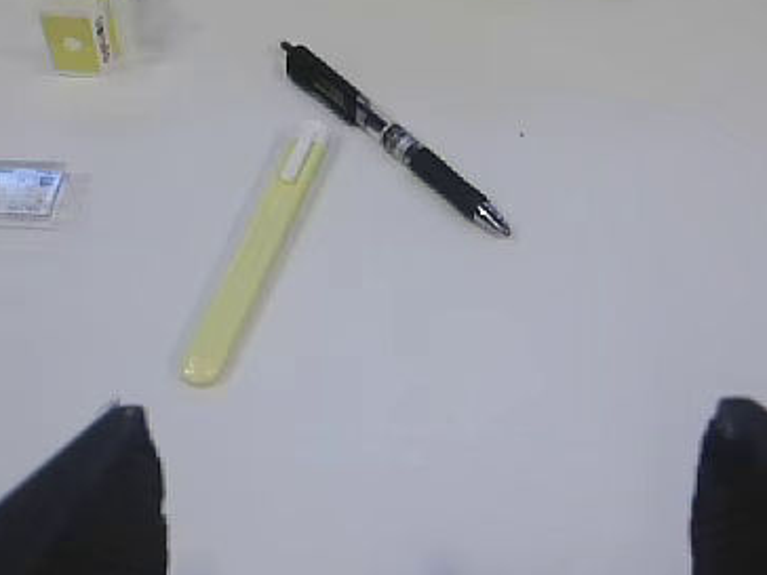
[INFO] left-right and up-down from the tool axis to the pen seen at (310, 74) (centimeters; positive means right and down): [-4.4, 6.2]
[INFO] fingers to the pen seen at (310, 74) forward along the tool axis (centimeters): 35.2
